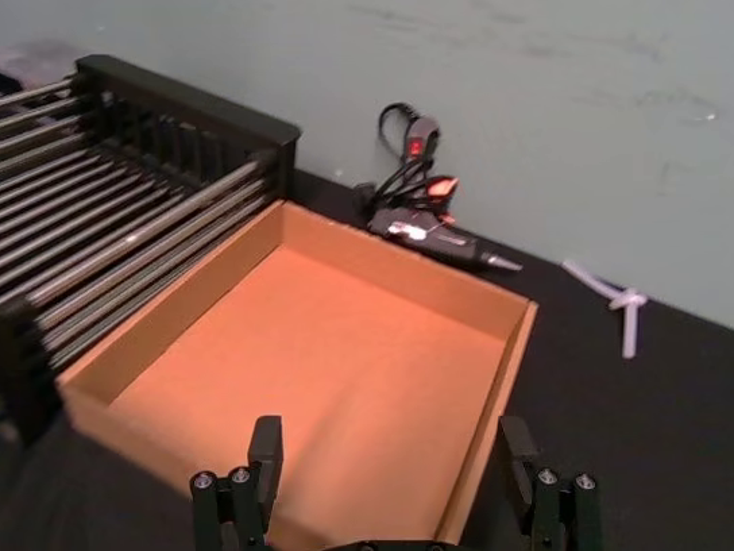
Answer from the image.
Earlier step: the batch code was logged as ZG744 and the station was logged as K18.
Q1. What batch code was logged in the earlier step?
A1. The batch code was logged as ZG744.

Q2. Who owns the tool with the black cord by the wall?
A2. I can't tell from the photo who owns it.

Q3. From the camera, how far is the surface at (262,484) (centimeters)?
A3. 15.6 cm

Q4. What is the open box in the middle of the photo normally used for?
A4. It is normally used for holding or carrying things.

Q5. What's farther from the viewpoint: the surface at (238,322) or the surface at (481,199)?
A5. the surface at (481,199)

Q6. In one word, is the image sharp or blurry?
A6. Blurry

